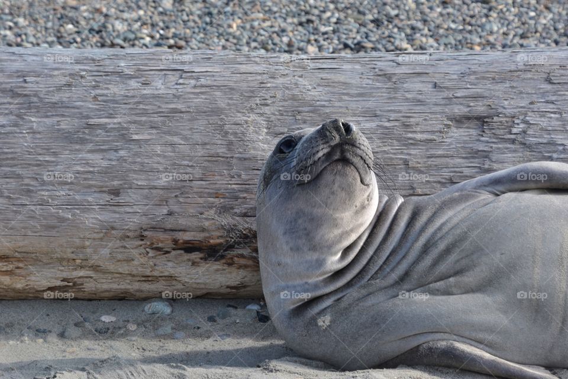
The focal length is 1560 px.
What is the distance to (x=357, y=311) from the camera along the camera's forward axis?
7.96 meters

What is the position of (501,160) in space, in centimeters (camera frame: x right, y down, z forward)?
(140, -19, 1002)

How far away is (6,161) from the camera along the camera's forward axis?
9.84 m

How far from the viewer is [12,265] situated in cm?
970

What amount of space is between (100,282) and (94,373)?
2580 mm

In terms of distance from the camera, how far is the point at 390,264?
839 cm

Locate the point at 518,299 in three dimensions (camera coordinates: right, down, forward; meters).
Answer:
(1.17, 0.55, 7.73)

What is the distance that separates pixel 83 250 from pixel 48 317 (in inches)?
18.8

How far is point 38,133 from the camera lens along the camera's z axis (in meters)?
10.1

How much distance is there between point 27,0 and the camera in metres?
17.5

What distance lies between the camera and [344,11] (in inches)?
687

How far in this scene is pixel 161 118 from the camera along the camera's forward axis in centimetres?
1031

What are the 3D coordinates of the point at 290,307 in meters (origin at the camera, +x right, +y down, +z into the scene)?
(0.03, 0.62, 8.22)

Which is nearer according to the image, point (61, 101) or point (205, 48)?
point (61, 101)

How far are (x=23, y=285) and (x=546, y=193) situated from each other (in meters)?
3.38

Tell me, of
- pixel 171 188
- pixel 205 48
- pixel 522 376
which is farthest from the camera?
pixel 205 48

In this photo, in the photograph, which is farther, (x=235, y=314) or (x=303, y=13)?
(x=303, y=13)

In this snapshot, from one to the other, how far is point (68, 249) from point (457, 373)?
3.12 m

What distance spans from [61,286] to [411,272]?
8.86 ft

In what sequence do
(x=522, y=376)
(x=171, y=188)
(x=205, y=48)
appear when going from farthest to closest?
1. (x=205, y=48)
2. (x=171, y=188)
3. (x=522, y=376)

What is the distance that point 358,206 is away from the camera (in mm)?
8391

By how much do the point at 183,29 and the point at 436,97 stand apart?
22.1 feet
